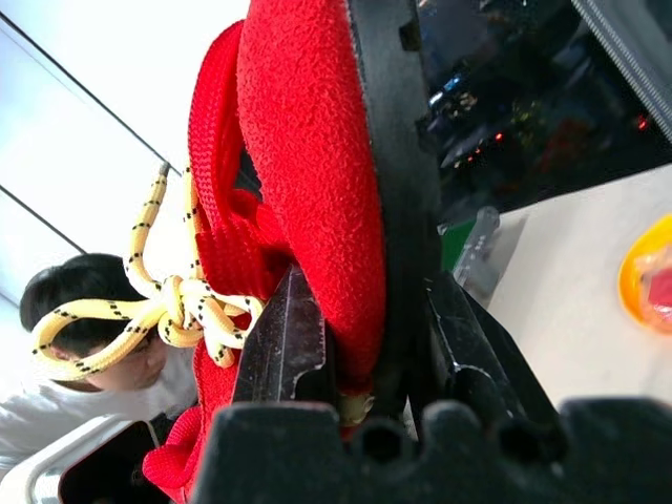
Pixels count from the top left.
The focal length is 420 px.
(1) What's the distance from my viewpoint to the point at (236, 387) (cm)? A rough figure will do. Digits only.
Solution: 6
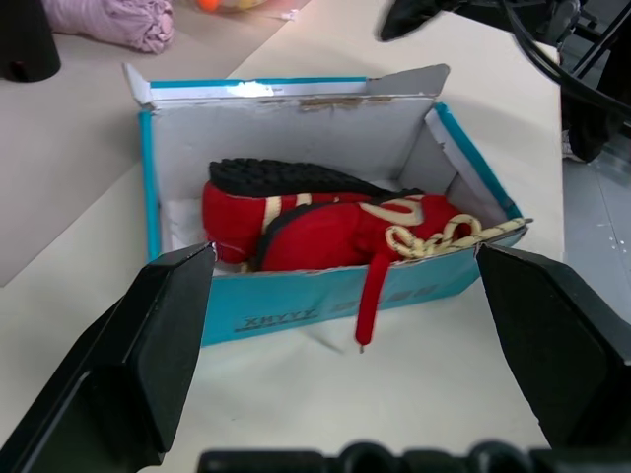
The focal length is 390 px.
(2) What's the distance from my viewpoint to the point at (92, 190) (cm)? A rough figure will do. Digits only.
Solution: 28
